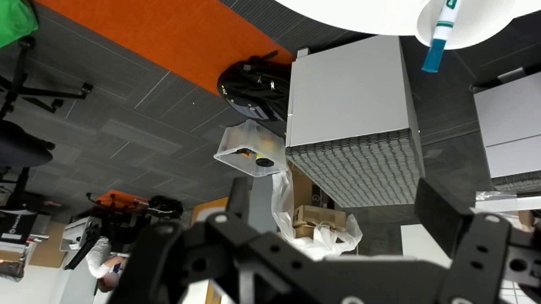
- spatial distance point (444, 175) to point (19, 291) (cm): 795.0
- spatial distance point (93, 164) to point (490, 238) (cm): 393.1
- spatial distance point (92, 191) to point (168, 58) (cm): 366.2
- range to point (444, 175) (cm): 279.4
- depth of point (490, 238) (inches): 3.8
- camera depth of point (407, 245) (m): 3.887
